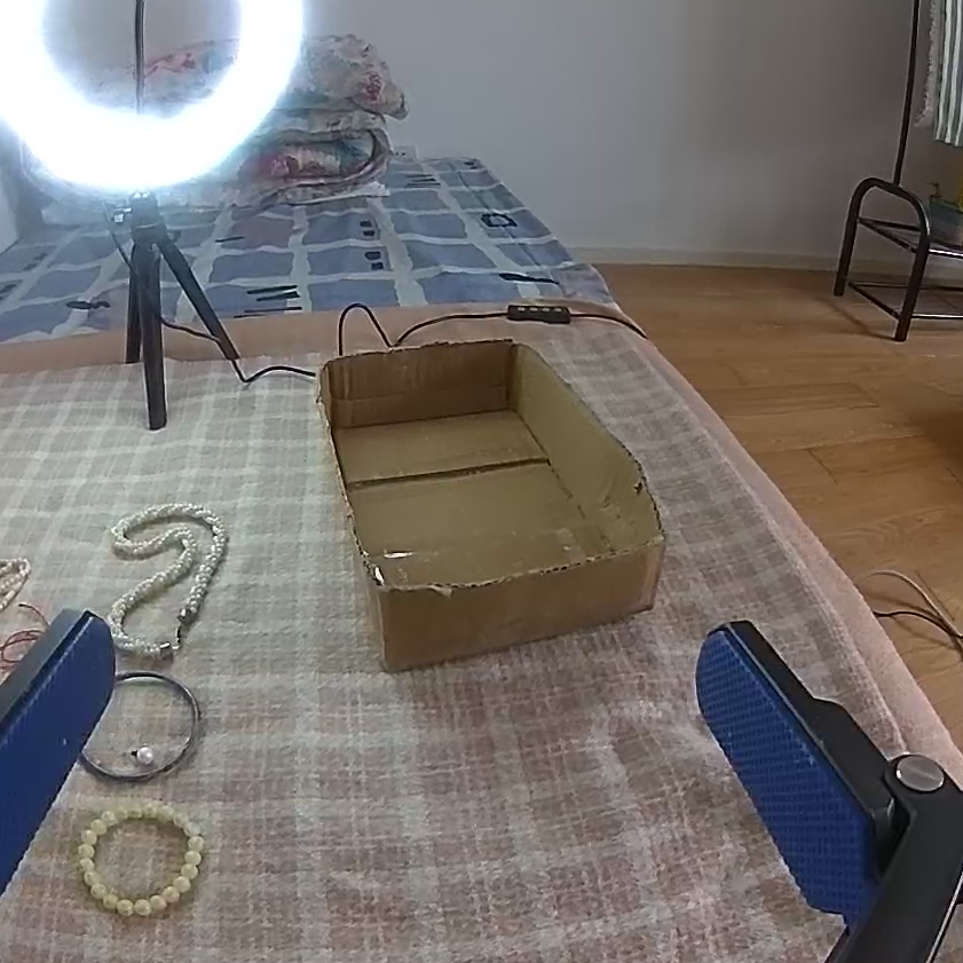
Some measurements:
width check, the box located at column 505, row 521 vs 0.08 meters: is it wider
Yep.

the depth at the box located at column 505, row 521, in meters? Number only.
0.469

